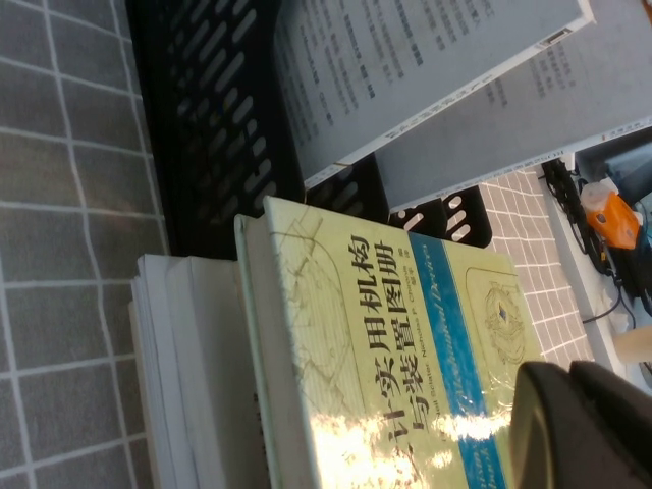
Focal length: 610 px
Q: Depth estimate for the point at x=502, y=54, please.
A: 0.249 meters
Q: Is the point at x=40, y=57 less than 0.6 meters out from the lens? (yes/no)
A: yes
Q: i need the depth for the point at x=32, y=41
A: 0.353 meters
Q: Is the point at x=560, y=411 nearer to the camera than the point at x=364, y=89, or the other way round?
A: the point at x=560, y=411
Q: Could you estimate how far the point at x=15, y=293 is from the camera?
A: 0.295 meters
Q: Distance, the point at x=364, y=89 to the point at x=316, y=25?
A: 0.050 meters
